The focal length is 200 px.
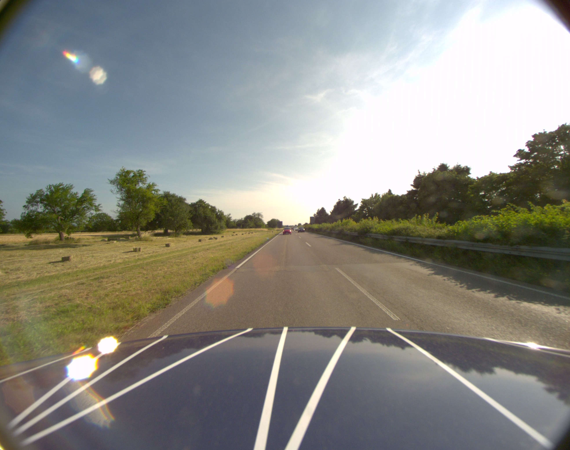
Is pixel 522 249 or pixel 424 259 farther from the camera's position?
pixel 424 259

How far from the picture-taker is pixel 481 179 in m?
25.0

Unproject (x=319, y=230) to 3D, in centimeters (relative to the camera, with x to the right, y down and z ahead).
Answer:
(688, 72, 4161)

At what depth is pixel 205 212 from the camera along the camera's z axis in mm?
55495

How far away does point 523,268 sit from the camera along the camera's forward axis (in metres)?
5.36

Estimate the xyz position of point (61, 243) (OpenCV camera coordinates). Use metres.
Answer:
(-28.07, 2.06, 25.01)

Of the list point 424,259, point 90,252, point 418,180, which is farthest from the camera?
point 418,180

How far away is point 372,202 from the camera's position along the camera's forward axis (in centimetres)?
5896

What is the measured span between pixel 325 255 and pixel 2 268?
16.7 metres

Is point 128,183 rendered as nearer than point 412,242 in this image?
No

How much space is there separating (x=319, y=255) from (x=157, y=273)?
779cm

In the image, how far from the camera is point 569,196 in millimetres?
18431

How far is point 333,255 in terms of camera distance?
10.7 meters

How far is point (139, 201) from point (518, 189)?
1676 inches

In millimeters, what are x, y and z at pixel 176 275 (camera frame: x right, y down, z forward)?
(-4140, 1829, 7538)

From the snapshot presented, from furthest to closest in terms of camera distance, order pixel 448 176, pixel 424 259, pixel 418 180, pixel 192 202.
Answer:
1. pixel 192 202
2. pixel 418 180
3. pixel 448 176
4. pixel 424 259

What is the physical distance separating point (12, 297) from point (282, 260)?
8945 millimetres

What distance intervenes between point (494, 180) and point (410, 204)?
19.8 metres

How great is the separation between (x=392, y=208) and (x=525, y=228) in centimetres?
4485

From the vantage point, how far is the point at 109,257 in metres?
13.8

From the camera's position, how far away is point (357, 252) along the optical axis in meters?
11.7

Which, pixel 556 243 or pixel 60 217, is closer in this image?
pixel 556 243

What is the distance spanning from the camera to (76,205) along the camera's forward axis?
1022 inches
